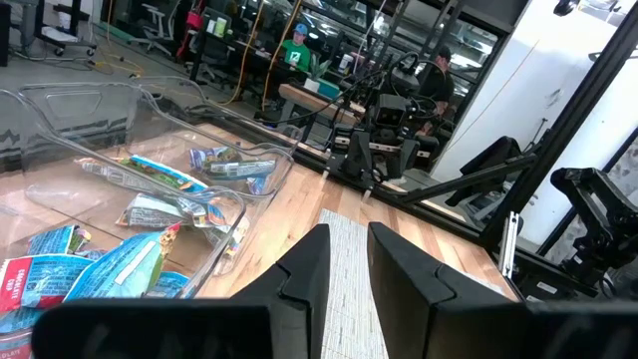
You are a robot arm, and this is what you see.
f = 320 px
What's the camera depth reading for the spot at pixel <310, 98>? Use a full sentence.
The estimated depth of the spot at pixel <310, 98> from the camera is 173.3 cm.

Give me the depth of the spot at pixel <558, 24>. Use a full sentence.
The range from the camera to the spot at pixel <558, 24> is 300.9 cm.

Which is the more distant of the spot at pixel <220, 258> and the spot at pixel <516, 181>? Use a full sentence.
Depth comparison of the spot at pixel <220, 258> and the spot at pixel <516, 181>: the farther is the spot at pixel <516, 181>.

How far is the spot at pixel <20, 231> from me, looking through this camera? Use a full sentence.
The spot at pixel <20, 231> has a depth from the camera of 28.1 cm.

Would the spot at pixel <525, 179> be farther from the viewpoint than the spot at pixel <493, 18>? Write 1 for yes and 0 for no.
0

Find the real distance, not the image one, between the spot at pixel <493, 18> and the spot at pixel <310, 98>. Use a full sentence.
The distance of the spot at pixel <493, 18> from the spot at pixel <310, 98> is about 225.8 cm.

